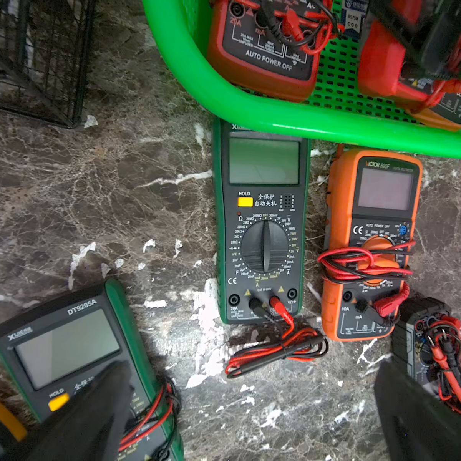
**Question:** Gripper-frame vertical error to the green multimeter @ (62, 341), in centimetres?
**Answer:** 6.9 cm down.

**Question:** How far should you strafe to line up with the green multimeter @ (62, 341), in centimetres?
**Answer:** 14.2 cm left.

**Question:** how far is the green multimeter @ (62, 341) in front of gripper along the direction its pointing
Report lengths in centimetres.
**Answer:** 7.5 cm.

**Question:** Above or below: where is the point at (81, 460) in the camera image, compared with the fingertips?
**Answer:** Below.

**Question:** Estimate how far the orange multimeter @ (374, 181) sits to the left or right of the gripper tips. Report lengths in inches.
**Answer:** 4.3 in right.

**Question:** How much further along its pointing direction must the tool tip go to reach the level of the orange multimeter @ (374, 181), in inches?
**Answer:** 6.4 in.

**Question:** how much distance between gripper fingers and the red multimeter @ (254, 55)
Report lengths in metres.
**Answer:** 0.192 m.

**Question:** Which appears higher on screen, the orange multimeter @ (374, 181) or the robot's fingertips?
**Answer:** The orange multimeter @ (374, 181).

